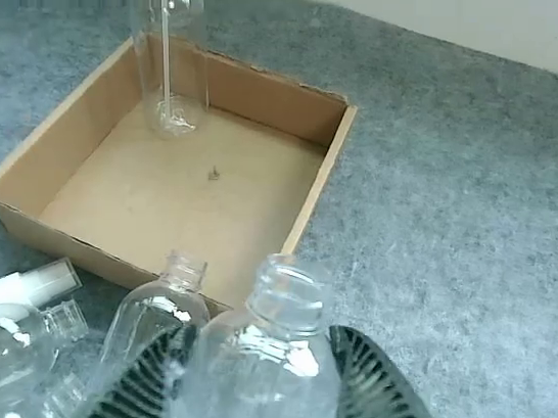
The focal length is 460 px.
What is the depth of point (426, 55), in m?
0.392
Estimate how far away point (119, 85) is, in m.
0.298
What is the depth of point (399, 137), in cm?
33.8
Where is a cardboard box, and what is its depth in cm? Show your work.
Position in the image: (104, 194)
Endpoints: (51, 114), (306, 223)
Apparent size = √((306 - 51)² + (223 - 114)²) = 277 px
Real size ≈ 15.3 cm
Distance from the camera = focal length × real size / apparent size = 460 × 15.3 / 277 = 25.4 cm
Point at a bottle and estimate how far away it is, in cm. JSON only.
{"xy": [168, 26], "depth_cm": 24.9}
